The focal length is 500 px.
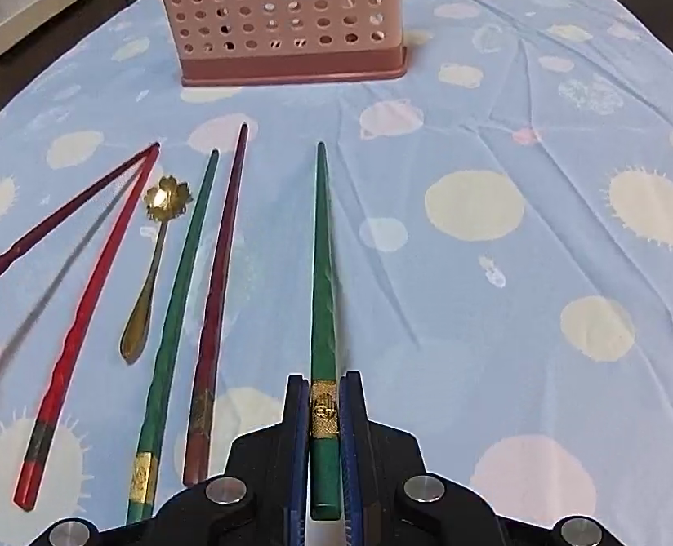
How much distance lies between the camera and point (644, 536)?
5.19 inches

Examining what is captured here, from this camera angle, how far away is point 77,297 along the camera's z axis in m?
0.236

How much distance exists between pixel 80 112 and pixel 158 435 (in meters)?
0.329

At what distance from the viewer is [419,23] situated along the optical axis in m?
0.429

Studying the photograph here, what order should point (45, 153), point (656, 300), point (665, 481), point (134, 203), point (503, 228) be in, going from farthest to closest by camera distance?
point (45, 153) → point (134, 203) → point (503, 228) → point (656, 300) → point (665, 481)

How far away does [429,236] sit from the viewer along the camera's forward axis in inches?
9.40

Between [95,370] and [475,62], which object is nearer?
[95,370]

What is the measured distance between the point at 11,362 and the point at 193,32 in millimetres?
277

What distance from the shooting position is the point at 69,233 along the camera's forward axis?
0.273 meters

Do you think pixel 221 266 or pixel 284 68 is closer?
pixel 221 266

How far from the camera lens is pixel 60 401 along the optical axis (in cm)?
19.3

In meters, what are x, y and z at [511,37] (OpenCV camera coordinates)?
(0.156, -0.207, 0.394)

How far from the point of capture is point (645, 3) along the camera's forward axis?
74.8cm

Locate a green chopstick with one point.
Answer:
[322, 273]

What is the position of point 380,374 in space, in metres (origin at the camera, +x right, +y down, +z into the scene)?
(0.017, 0.039, 0.191)

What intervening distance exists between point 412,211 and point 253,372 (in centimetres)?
11.4

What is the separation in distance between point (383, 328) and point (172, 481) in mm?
103

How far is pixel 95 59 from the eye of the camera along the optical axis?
1.583 ft
